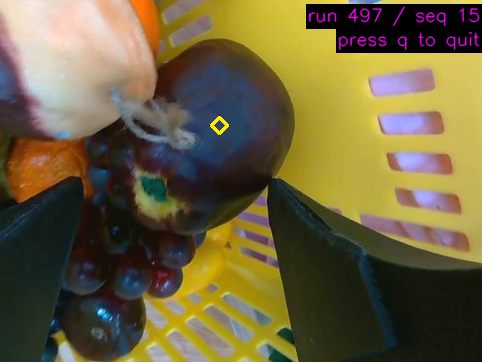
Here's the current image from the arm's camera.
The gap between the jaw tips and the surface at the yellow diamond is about 40 millimetres.
